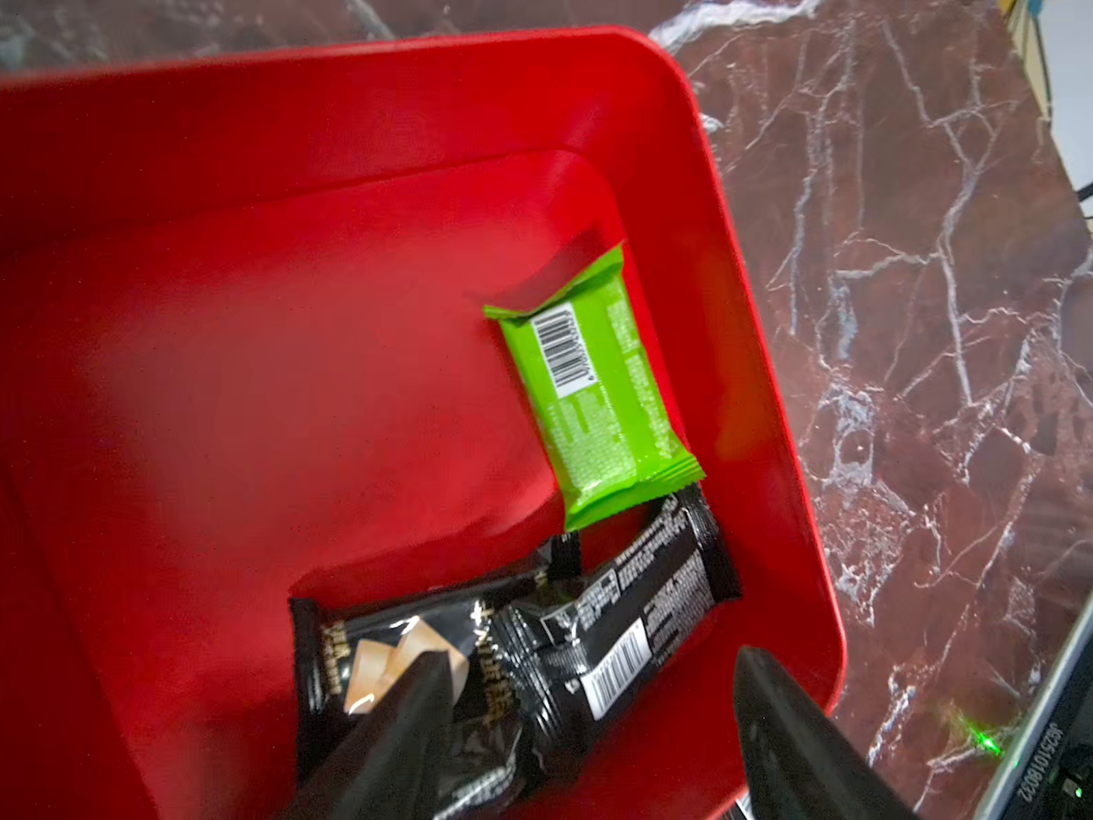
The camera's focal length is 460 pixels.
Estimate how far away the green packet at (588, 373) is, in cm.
14.6
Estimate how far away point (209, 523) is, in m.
0.126
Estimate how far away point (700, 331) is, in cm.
15.1
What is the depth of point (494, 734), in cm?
12.0
